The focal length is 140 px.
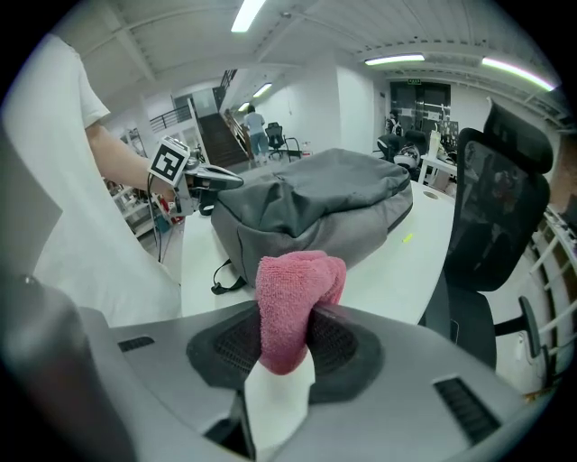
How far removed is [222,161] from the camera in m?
4.165

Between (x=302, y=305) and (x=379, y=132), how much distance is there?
5.033 metres

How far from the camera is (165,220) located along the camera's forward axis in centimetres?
202.1

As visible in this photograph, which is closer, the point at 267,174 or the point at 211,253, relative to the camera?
the point at 211,253

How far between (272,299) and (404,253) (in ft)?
0.799

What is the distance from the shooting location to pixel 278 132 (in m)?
3.470

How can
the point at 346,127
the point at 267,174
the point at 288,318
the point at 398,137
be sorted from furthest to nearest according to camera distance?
1. the point at 346,127
2. the point at 398,137
3. the point at 267,174
4. the point at 288,318

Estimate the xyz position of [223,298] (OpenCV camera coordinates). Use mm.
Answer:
(-98, 97, 188)

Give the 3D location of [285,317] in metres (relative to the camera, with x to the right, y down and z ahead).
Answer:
(-0.001, 0.048, 0.073)

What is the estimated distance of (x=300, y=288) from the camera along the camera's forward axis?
0.076m

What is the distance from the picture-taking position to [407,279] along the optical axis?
161 millimetres

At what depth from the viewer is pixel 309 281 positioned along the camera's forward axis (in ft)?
0.260

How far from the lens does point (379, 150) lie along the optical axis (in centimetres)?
338.6

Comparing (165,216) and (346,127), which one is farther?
(346,127)

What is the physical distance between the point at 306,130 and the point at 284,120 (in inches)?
43.76

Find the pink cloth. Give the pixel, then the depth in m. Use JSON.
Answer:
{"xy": [292, 307], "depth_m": 0.074}

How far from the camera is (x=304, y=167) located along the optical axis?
352mm

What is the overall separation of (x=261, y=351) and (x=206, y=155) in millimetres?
5089
